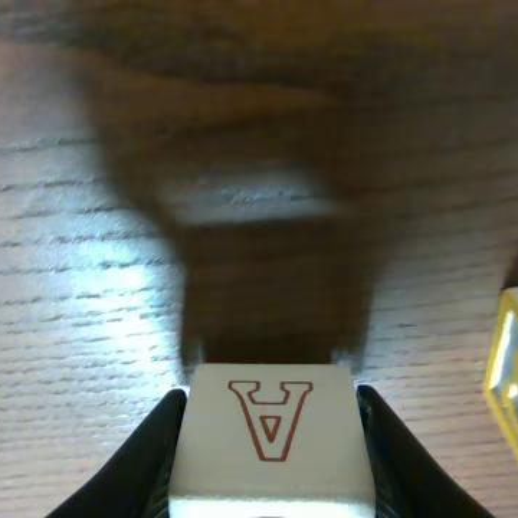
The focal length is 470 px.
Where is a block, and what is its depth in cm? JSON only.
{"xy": [272, 459], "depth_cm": 7.5}
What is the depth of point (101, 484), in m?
0.062
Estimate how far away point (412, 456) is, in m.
0.067
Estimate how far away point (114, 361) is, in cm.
9.9
